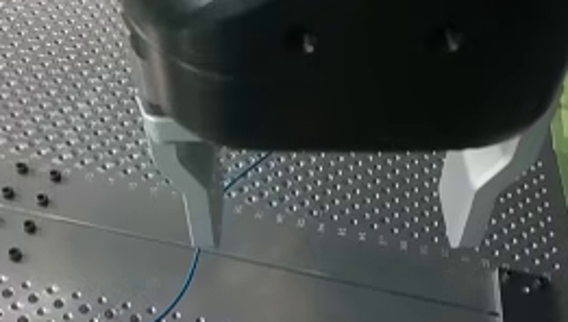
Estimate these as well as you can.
In the actual world, the surface at (353, 194) is how far from the surface at (25, 257)? Tell me briefly.
Roughly 30.6 centimeters in a straight line.
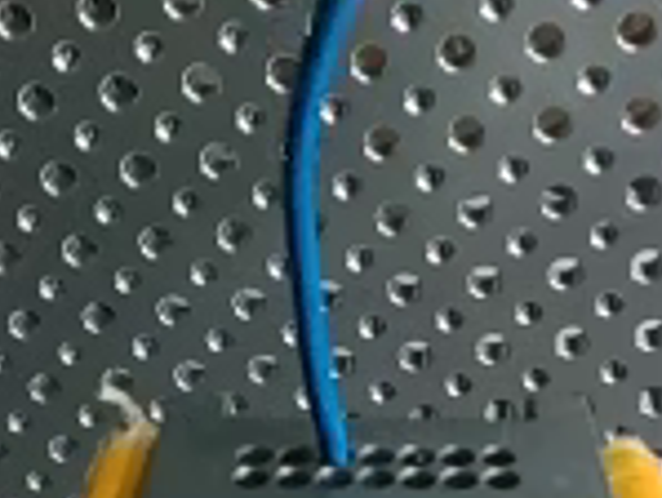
In the actual world, the surface at (326, 148) is how far from the surface at (157, 148)? Tell me briefly.
Roughly 4.1 centimeters in a straight line.
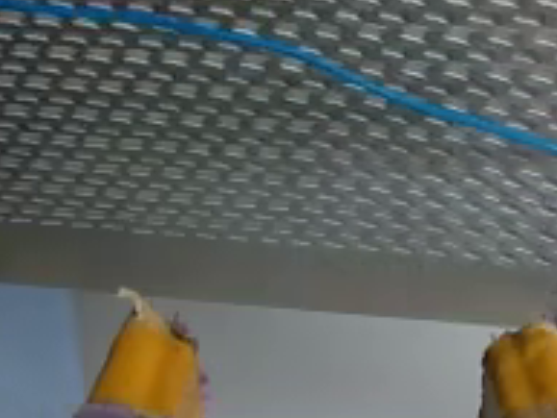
In the actual world, the surface at (125, 67) is how far from the surface at (292, 399)? Tell me briefly.
Roughly 56.3 centimeters in a straight line.
